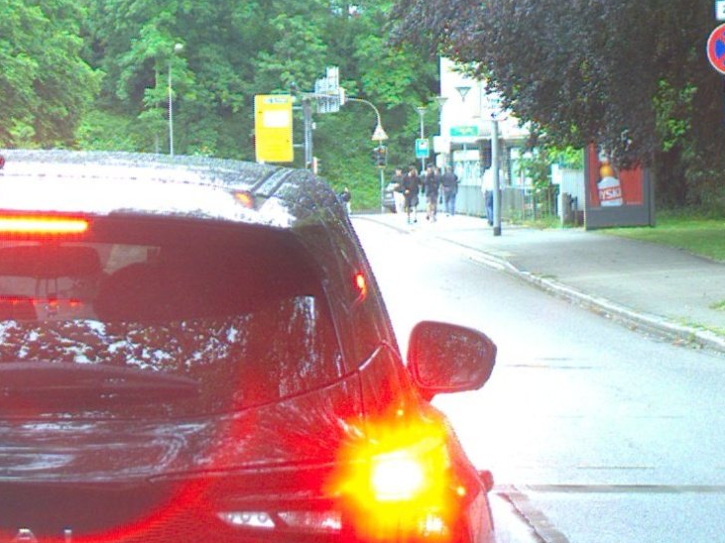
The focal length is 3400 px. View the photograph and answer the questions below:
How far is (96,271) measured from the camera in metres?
5.14

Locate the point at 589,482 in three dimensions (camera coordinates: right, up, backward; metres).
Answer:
(1.22, -1.13, -18.44)

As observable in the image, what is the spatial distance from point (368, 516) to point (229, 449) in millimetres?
236

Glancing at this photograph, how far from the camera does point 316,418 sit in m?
5.29

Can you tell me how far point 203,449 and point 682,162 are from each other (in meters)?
65.1

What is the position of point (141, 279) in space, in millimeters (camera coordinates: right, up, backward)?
(-343, -13, -5247)

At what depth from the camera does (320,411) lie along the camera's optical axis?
5146 millimetres

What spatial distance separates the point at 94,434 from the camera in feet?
16.8

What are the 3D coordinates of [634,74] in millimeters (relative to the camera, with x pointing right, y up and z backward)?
(4578, 3293, -57356)

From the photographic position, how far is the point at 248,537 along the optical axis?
516 cm

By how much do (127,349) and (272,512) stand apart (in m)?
0.33

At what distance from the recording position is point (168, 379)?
5182mm

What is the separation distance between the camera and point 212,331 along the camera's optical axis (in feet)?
17.9

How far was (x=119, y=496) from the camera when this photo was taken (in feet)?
16.6

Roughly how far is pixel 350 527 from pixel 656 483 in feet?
43.5

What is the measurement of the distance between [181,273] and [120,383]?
0.27 m

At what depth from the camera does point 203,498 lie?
5204 mm
